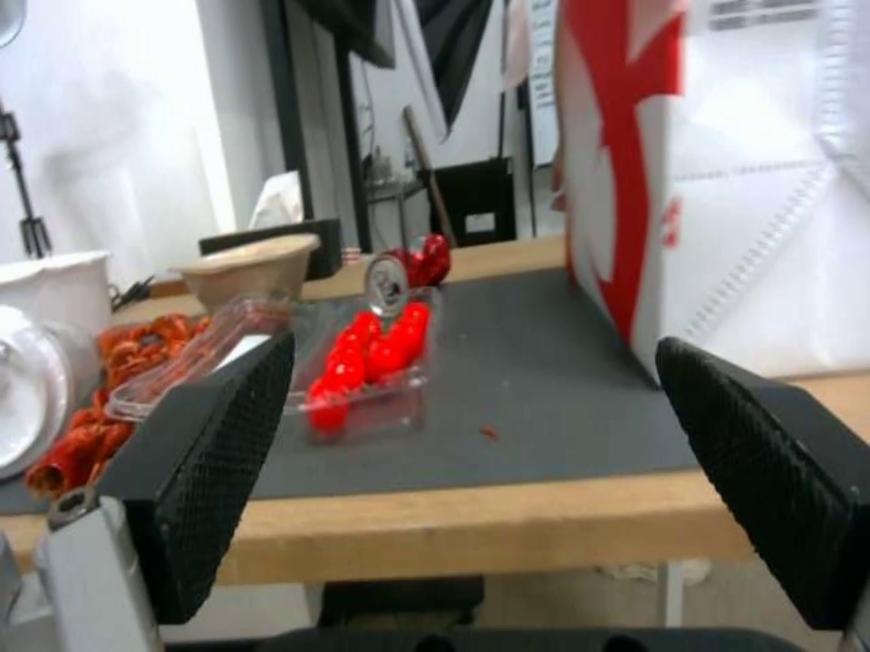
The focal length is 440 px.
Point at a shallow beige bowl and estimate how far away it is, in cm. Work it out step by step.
Pixel: (270, 265)
Edges: (186, 282), (307, 265)
Apparent span = sqrt((307 - 186)^2 + (282 - 265)^2) = 122 px
Physical span: about 14.7 cm
Distance from the camera = focal length * physical span / apparent span = 440 * 14.7 / 122 = 53.0 cm
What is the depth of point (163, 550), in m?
0.067
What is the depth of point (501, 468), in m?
0.231
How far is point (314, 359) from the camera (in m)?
0.353
